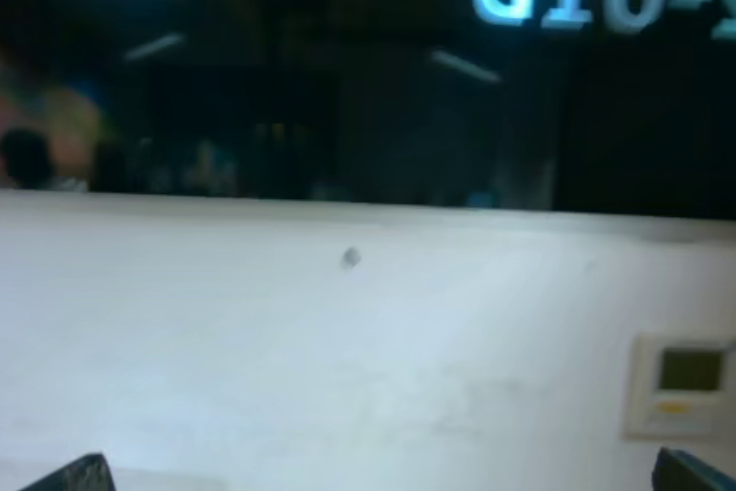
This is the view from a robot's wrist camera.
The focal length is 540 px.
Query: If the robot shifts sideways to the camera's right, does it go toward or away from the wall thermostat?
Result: Toward.
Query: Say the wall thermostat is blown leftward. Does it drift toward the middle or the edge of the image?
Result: The middle.
